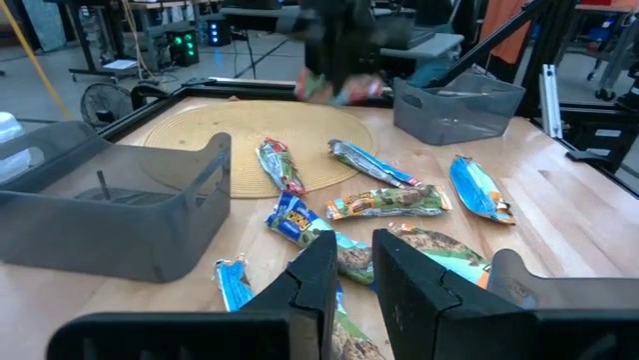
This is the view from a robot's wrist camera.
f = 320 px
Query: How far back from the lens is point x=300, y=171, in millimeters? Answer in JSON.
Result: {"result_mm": 427}
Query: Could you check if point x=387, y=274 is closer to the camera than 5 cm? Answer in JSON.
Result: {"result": false}
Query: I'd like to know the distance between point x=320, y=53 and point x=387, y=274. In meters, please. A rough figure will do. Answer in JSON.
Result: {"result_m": 0.39}
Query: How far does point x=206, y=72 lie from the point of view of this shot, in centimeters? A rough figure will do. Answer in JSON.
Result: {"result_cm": 409}
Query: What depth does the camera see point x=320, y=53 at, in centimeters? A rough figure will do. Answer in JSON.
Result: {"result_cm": 42}
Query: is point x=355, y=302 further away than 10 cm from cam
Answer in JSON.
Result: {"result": true}
